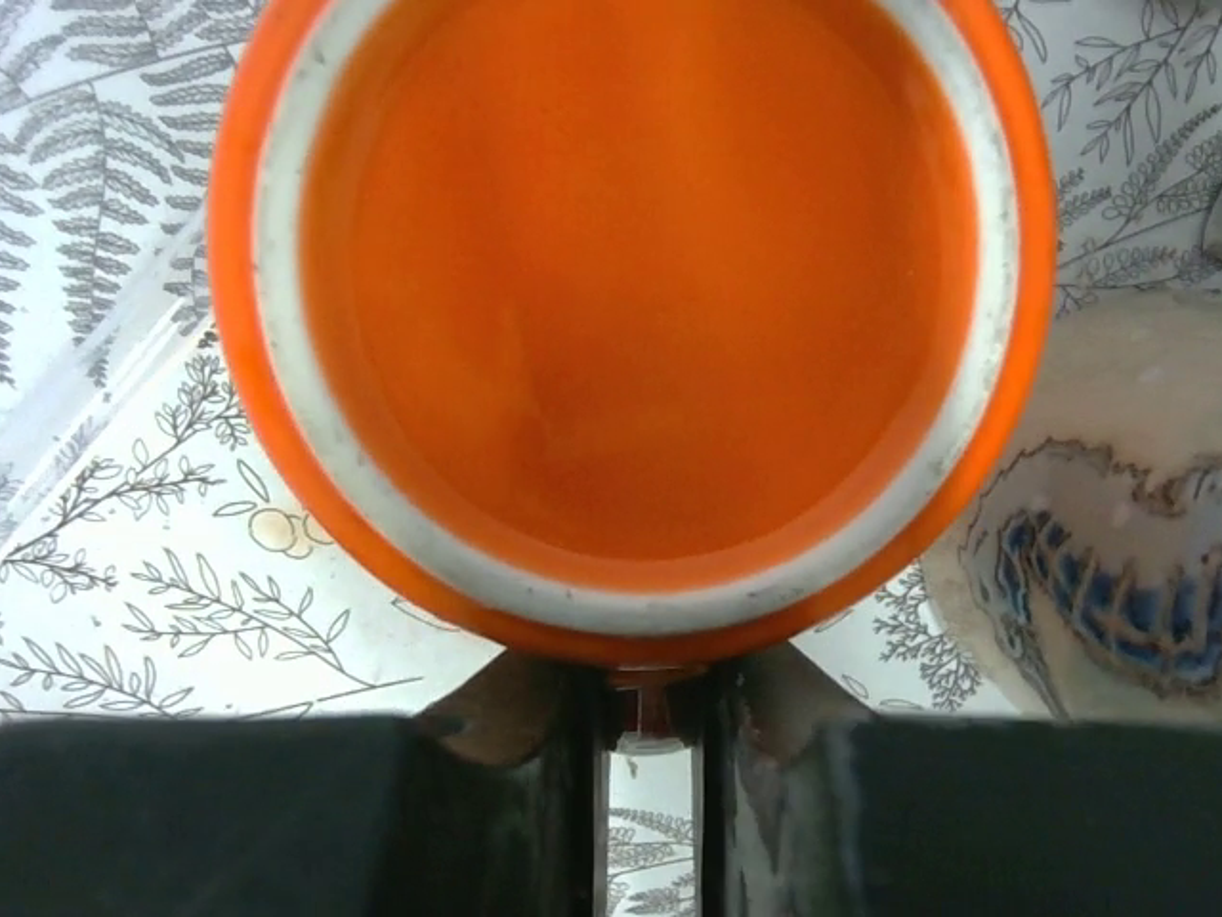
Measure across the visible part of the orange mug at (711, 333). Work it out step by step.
Physical span ≈ 8.2 cm
Endpoints: (220, 333), (1043, 333)
Apparent span = 1043 - 220 = 823 px
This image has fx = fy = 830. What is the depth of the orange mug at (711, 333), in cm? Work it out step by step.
Depth = focal length · physical span / apparent span = 830 · 8.2 / 823 = 8.3 cm
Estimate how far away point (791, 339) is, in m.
0.091
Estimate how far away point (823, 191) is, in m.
0.089
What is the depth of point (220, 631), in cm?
17.3
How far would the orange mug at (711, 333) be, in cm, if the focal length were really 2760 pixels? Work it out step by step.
Depth = focal length · physical span / apparent span = 2760 · 8.2 / 823 = 27.5 cm
